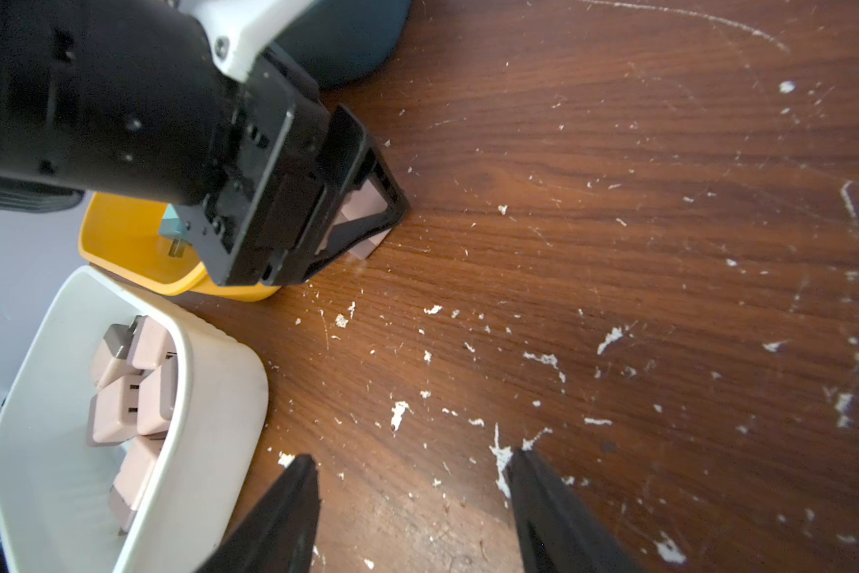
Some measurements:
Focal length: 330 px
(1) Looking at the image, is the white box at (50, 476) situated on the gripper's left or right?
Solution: Left!
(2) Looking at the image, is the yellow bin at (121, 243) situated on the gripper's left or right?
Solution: Left!
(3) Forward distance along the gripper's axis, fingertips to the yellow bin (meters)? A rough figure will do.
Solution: 0.24 m ahead.
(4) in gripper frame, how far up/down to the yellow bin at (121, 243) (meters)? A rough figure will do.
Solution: You'd move 0.02 m down.
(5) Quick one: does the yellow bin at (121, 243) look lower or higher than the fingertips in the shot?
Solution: In the shot, the yellow bin at (121, 243) appears higher than the fingertips.
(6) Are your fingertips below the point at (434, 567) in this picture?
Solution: No.
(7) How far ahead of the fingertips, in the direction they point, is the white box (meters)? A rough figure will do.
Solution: The white box: 0.11 m.
